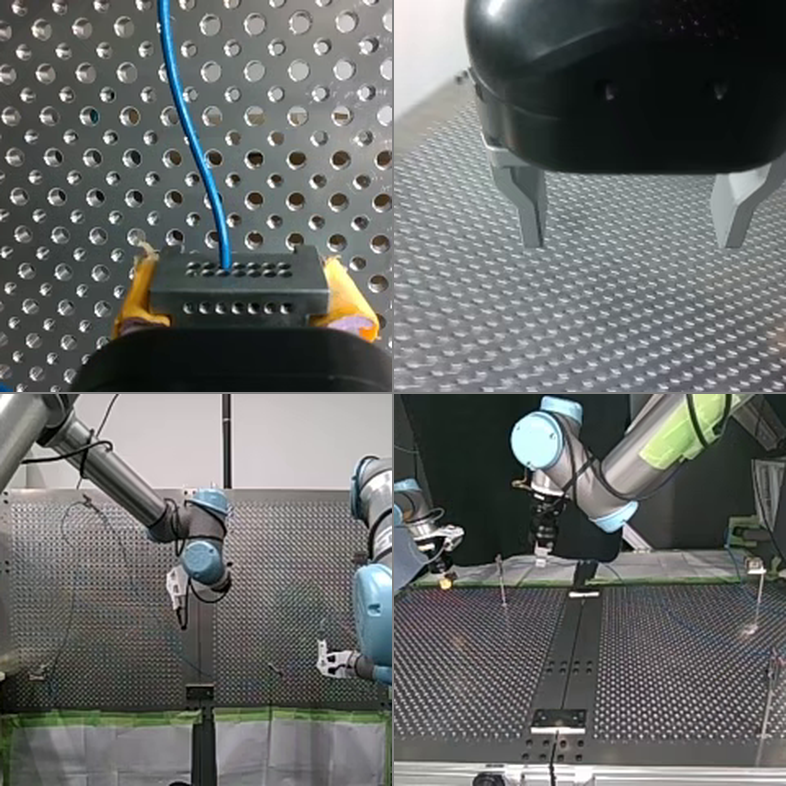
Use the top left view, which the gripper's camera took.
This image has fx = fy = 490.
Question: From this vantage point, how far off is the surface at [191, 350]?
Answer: It's 7.8 cm away.

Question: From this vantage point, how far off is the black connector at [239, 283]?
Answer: It's 11.0 cm away.

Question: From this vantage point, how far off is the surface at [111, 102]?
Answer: It's 23.9 cm away.

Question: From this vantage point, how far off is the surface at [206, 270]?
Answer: It's 11.5 cm away.

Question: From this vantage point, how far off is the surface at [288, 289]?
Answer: It's 10.6 cm away.

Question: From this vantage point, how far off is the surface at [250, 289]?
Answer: It's 10.7 cm away.

